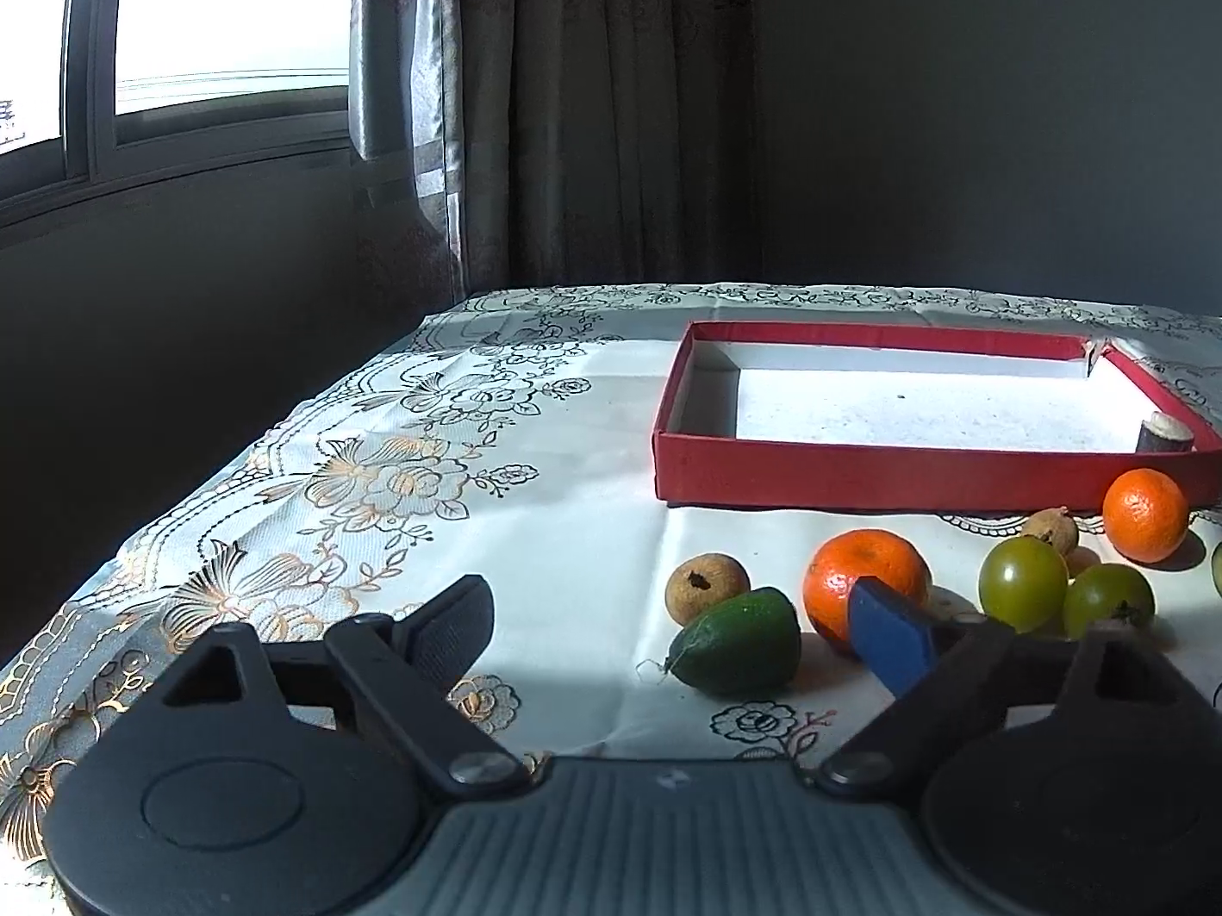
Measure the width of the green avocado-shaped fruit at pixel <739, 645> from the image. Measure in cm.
4.0
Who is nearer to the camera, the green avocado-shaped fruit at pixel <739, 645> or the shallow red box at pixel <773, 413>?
green avocado-shaped fruit
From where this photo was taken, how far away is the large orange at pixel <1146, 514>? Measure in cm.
21.8
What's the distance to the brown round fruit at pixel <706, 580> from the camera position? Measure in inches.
8.3
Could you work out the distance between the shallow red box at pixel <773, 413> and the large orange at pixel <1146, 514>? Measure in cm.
22.0
